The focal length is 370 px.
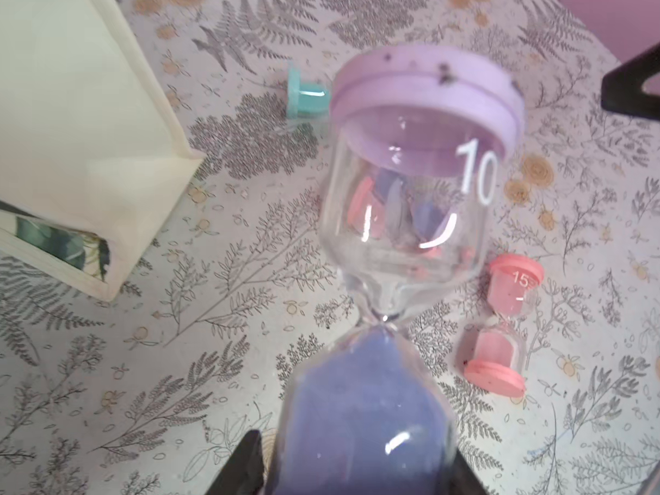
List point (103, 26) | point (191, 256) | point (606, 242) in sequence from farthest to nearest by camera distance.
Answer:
1. point (606, 242)
2. point (191, 256)
3. point (103, 26)

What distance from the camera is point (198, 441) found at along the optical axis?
0.25m

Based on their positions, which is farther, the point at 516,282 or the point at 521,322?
the point at 521,322

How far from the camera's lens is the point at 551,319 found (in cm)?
31.3

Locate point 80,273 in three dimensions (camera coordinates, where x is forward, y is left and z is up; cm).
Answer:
(27.2, 17.7, -1.6)

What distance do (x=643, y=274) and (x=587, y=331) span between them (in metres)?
0.10

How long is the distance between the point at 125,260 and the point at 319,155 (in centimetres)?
17.5

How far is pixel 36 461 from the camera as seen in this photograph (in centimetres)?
23.7

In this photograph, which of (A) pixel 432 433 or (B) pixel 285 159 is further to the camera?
(B) pixel 285 159

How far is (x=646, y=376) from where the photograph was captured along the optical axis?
1.009 feet

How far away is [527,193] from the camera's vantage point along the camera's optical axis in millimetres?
356

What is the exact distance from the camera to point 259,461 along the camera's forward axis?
8.6cm

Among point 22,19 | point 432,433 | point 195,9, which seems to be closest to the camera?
point 432,433

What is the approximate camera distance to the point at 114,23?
18.0 cm

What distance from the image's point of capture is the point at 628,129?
0.41 m

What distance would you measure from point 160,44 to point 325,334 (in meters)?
0.30

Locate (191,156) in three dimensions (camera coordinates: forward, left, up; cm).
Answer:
(30.7, 11.3, 7.1)

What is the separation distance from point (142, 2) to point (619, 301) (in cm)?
53.7

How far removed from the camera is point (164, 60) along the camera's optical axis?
0.35 m

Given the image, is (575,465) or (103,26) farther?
(575,465)

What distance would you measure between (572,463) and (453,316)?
5.27 inches

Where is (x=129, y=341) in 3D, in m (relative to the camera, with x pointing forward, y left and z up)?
(0.265, 0.138, -0.060)

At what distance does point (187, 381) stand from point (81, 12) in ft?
0.68
